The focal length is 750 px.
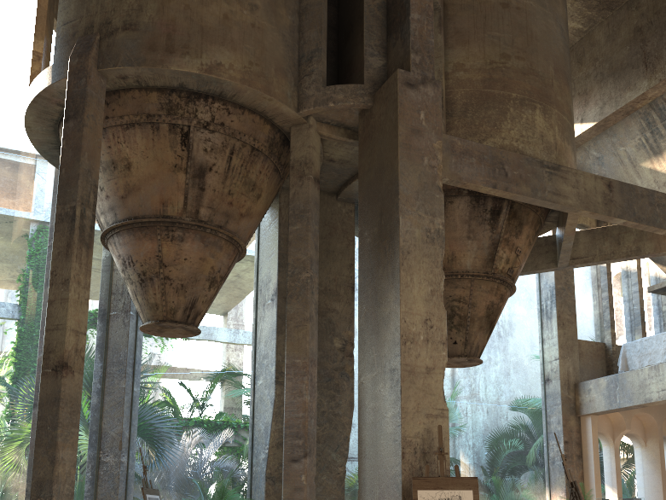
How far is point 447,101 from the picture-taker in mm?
11550

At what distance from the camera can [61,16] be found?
10.1m

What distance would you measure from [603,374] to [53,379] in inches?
489

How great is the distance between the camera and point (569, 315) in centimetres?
1641

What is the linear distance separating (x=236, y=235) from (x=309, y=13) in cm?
313

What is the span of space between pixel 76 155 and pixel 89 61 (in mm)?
1206

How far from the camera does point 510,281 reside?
1205 cm

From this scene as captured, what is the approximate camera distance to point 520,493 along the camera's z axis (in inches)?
2070

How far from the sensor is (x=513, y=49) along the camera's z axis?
39.2ft

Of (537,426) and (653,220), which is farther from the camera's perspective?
(537,426)

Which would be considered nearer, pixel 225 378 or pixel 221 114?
pixel 221 114

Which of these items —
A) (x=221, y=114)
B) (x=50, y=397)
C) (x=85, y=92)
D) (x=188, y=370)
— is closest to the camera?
(x=50, y=397)

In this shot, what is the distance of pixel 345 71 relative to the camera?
13.1 meters

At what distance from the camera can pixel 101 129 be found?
9.38m

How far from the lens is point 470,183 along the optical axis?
10642 mm

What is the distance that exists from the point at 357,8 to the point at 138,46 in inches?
189

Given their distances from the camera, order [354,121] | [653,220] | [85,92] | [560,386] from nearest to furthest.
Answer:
[85,92]
[354,121]
[653,220]
[560,386]

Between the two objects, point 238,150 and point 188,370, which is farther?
point 188,370

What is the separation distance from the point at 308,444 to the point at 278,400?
90.1 inches

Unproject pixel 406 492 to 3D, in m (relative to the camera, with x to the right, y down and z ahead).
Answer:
(0.79, 2.60, 7.77)

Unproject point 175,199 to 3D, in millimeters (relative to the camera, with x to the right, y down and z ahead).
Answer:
(-2022, -630, 9949)

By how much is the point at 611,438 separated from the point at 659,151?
6.19m

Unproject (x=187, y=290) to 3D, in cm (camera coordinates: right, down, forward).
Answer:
(-194, 55, 1013)
